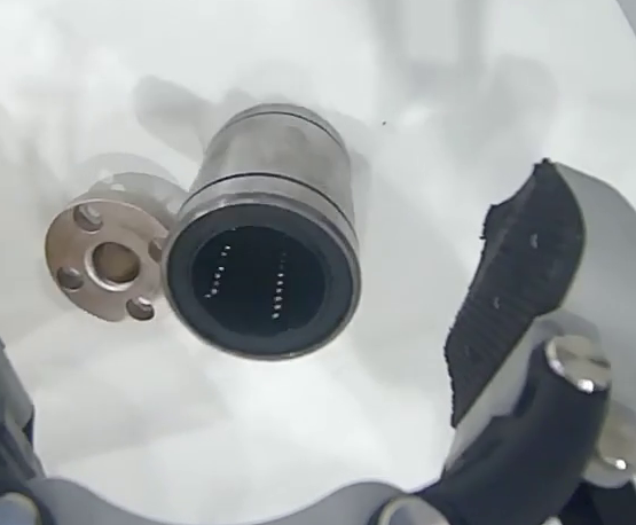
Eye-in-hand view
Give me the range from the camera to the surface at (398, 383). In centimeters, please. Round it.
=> 24
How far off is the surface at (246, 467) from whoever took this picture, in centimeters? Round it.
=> 28
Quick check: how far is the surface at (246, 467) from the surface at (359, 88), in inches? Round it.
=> 8
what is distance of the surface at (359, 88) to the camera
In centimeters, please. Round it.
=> 18
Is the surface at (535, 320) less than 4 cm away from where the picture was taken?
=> No.
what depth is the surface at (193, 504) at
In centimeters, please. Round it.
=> 30
